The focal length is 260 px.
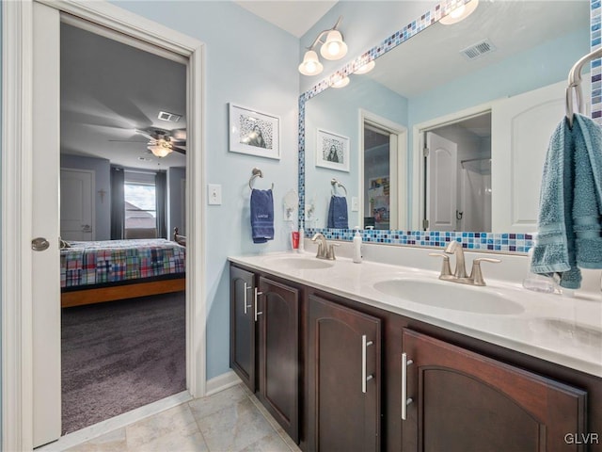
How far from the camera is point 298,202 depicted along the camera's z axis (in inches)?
79.4

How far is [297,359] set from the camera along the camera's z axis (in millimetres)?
1099

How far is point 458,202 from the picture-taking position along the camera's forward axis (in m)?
1.17

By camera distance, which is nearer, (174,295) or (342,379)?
(342,379)

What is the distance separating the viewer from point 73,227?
525 cm

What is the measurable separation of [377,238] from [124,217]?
257 inches

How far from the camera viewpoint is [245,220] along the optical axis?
69.1 inches

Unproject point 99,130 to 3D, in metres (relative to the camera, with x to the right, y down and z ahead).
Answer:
(-3.00, -1.42, 3.90)

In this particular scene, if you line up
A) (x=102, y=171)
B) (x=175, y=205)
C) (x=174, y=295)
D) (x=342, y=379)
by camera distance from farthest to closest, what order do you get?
(x=175, y=205), (x=102, y=171), (x=174, y=295), (x=342, y=379)

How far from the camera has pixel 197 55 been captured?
155 cm

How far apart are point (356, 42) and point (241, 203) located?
4.03 ft

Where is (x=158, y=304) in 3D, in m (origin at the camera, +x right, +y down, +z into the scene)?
(-1.72, 0.95, 3.18)

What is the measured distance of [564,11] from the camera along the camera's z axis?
91 cm

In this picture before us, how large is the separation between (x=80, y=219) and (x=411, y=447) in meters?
6.68

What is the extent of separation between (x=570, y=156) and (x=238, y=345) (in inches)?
64.9

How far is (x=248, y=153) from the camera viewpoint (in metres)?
1.75

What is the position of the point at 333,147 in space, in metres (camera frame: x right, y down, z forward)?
(0.22, -0.54, 1.82)

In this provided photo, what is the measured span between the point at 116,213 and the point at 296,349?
6.53 metres

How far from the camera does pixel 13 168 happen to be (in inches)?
43.9

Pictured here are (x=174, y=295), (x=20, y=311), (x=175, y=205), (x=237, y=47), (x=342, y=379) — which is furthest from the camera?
(x=175, y=205)

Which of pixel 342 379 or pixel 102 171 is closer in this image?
pixel 342 379

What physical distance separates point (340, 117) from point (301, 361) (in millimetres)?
1479

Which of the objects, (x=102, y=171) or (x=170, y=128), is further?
(x=102, y=171)
